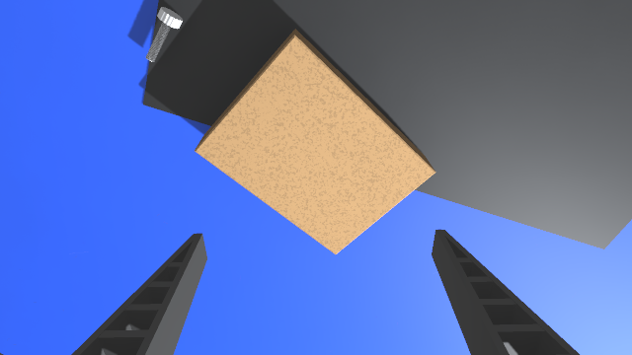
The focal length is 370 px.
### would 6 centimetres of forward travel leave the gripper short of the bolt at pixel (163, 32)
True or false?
true

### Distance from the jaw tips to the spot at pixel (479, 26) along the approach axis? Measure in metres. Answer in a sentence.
The approach depth from the fingertips to the spot at pixel (479, 26) is about 0.116 metres.

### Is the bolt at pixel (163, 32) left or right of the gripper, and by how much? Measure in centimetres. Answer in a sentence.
For the fingers to line up with the bolt at pixel (163, 32), the hand should shift 8.3 centimetres left.

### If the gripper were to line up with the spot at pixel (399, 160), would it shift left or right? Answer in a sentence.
The spot at pixel (399, 160) is positioned to the gripper's right.

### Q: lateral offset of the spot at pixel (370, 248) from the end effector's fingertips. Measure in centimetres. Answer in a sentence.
Relative to the jaws, the side-to-side position of the spot at pixel (370, 248) is 4.1 centimetres right.

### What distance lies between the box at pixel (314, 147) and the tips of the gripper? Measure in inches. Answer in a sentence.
The box at pixel (314, 147) sits 3.5 inches from the gripper's fingertips.

